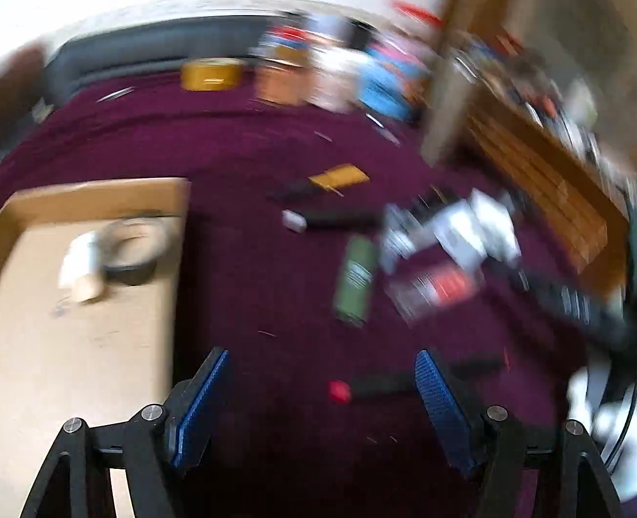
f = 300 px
Question: I wonder if the spot at pixel column 186, row 456 is further away from the camera than the spot at pixel column 276, row 453. Answer yes or no.
Answer: No

Question: between the spot at pixel column 113, row 334 and the spot at pixel column 137, row 95 which is further from camera
Answer: The spot at pixel column 137, row 95

Question: How far back is the spot at pixel column 487, row 217 relative to the spot at pixel column 147, row 323, as seen by the camera?
Answer: 7.9 cm

Question: What is the distance between the camera and the spot at pixel column 331, row 116?
Answer: 44.6 cm

Question: What is the direct line distance between the spot at pixel column 186, row 456 and the spot at pixel column 331, row 116?
Answer: 48.1 cm

